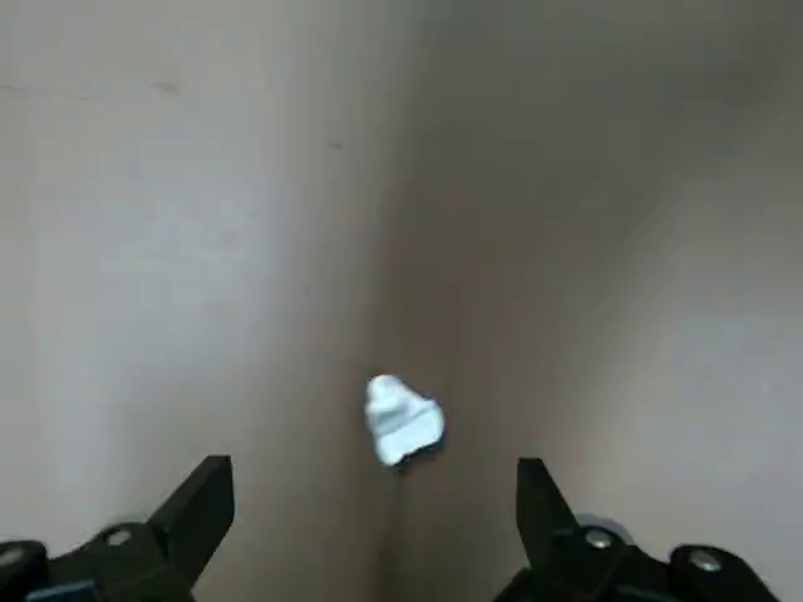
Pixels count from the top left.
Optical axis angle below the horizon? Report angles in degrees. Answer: 76 degrees
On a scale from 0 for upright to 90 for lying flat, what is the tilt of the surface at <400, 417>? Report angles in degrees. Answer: 78 degrees
